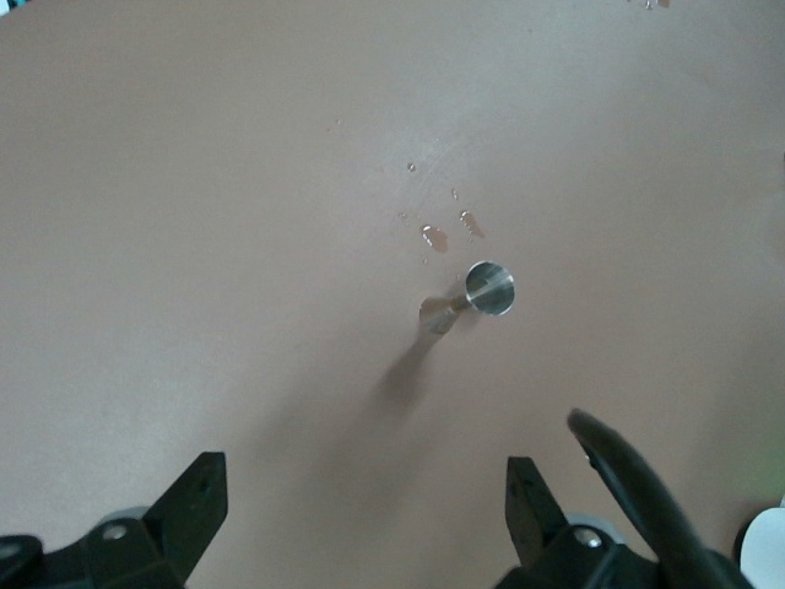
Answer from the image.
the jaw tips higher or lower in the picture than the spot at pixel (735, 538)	higher
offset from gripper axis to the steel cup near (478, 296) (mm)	right by 84 / up by 42
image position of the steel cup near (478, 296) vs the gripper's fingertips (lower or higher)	higher
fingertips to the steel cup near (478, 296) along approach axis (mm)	267
